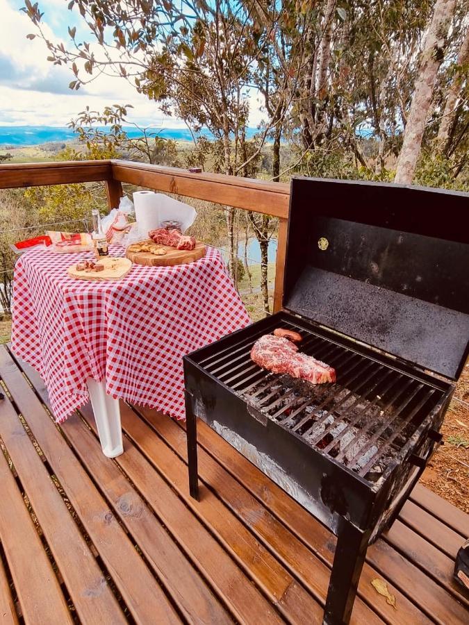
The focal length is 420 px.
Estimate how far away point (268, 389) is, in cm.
126.3
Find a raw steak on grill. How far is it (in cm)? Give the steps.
Pixel: (290, 360)
Endpoints: (253, 345), (335, 379)
Size in the image = √((335 − 253)² + (379 − 345)²) = 89 px
Physical size ≈ 28.1 cm
Depth = focal length × physical size ÷ size in the image = 420 × 28.1 ÷ 89 = 132.6 cm
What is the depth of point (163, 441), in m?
1.755
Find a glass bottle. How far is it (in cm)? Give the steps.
Pixel: (99, 235)
Endpoints: (94, 208), (101, 257)
Size in the image = √((101 − 94)² + (257 − 208)²) = 49 px
Physical size ≈ 19.1 cm
Depth = focal length × physical size ÷ size in the image = 420 × 19.1 ÷ 49 = 163.7 cm
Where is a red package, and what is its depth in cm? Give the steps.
Pixel: (33, 242)
Endpoints: (14, 246), (50, 239)
Size in the image = √((50 − 14)² + (246 − 239)²) = 37 px
Physical size ≈ 15.4 cm
Depth = focal length × physical size ÷ size in the image = 420 × 15.4 ÷ 37 = 174.8 cm
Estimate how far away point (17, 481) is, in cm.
160.7
